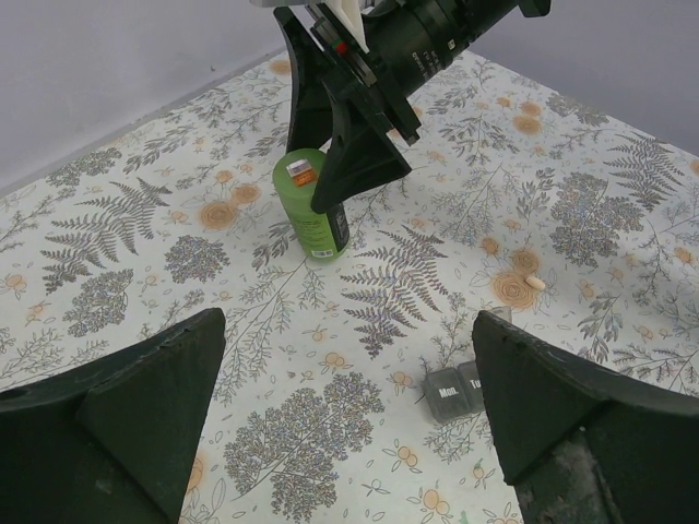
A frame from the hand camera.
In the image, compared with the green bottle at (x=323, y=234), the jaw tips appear lower.
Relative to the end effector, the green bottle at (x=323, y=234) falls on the left.
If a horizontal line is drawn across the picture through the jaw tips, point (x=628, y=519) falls below it.
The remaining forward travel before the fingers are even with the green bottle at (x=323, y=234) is 18.1 cm.
